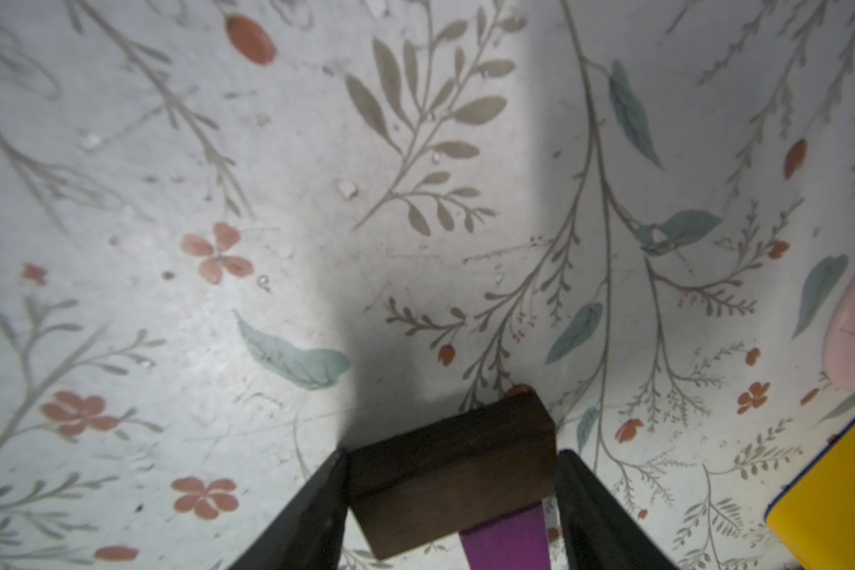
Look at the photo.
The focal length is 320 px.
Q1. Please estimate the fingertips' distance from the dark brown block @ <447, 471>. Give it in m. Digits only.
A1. 0.010

